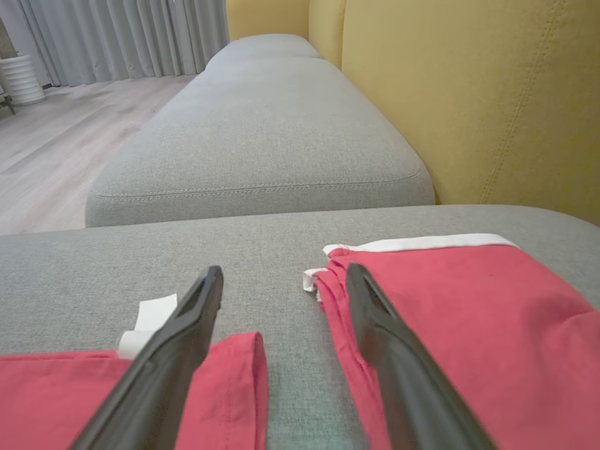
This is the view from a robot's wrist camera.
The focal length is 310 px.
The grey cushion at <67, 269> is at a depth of twenty-three centimetres.
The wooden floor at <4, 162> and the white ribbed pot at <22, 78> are one hundred fifty-one centimetres apart.
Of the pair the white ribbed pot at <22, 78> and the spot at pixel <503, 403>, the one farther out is the white ribbed pot at <22, 78>.
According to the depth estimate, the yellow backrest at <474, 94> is forty-three centimetres from the camera.
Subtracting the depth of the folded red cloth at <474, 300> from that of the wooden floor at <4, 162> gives one hundred twenty-seven centimetres.
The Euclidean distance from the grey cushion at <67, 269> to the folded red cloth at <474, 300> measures twenty-nine centimetres.
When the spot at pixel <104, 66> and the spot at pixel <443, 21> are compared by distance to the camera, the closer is the spot at pixel <443, 21>.
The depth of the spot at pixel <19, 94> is two hundred forty centimetres.
